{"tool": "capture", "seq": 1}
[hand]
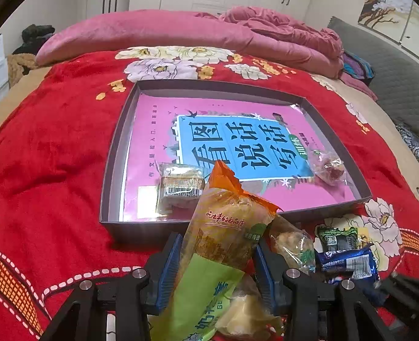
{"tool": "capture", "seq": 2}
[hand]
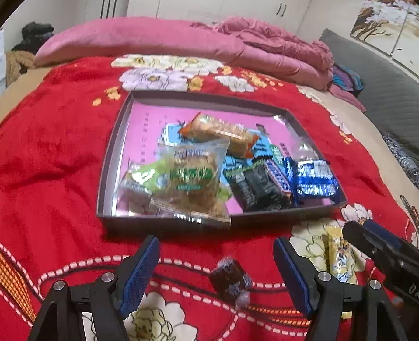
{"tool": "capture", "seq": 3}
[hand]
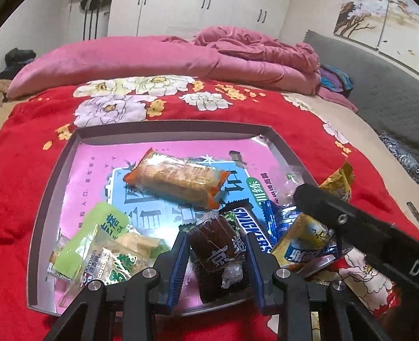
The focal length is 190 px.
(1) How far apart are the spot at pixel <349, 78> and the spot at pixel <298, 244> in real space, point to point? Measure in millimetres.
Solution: 1708
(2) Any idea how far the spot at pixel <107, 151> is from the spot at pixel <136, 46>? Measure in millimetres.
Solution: 473
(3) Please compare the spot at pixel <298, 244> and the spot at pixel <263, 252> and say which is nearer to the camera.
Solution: spot at pixel <263, 252>
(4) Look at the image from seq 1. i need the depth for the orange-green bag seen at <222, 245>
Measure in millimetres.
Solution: 91
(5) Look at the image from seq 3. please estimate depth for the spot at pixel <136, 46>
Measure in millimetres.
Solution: 482
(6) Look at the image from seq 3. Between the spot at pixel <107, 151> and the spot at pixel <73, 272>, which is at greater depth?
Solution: spot at pixel <107, 151>
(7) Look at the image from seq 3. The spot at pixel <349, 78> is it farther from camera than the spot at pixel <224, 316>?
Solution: Yep
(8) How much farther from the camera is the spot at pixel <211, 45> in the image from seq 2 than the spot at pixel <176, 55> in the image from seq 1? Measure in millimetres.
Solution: 143
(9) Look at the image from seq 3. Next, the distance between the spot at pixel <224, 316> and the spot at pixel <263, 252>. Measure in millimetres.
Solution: 75
